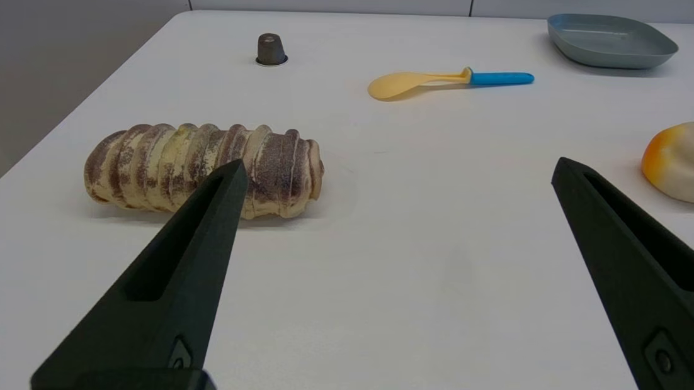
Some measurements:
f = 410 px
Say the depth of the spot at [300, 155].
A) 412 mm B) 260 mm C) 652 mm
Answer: B) 260 mm
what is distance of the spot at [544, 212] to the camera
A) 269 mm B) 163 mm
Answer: A) 269 mm
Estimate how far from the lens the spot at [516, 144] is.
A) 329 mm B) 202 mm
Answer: A) 329 mm
